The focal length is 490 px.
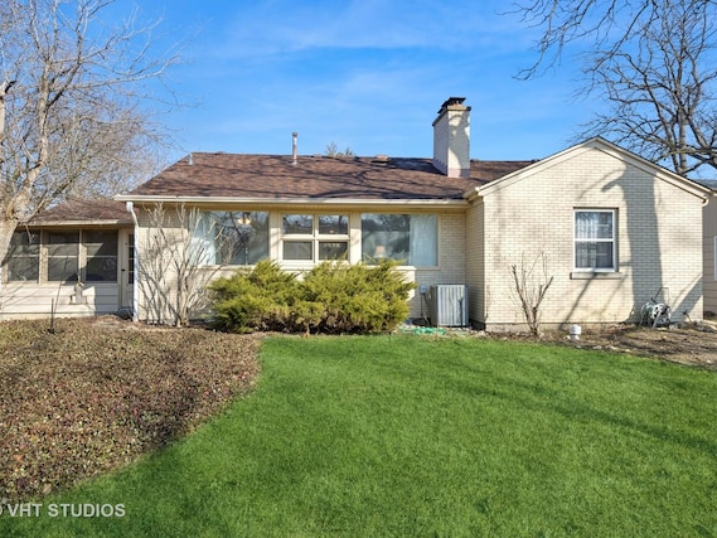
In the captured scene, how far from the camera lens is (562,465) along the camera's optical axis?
158 inches

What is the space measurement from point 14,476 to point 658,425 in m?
5.74

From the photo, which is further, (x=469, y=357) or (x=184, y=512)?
(x=469, y=357)

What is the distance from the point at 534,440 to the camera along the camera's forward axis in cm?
446

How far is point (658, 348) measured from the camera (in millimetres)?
8281

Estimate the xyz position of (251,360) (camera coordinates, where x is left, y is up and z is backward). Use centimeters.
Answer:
(152, -131, -687)

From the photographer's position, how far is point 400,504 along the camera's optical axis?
3.43m

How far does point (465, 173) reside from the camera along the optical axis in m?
13.6

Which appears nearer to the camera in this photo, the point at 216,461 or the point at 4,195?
the point at 216,461

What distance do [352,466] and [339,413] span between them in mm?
1092

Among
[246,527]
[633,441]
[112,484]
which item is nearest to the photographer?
[246,527]

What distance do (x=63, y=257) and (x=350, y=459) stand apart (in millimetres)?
12031

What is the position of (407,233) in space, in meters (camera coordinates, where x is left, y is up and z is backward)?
(-1.16, 0.83, -11.50)

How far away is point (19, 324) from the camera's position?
9764 mm

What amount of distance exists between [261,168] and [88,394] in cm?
930

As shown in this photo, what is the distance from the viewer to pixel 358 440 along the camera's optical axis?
14.5 feet

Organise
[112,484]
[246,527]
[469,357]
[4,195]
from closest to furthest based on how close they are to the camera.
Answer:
[246,527], [112,484], [469,357], [4,195]

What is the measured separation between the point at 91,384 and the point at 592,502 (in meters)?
5.13

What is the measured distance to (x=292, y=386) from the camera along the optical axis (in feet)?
19.2

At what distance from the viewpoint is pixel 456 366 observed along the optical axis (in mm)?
6829

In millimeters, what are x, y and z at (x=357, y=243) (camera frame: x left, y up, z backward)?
(33, 587, -11306)

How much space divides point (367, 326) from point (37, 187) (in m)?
7.97

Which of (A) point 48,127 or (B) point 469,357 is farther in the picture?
(A) point 48,127
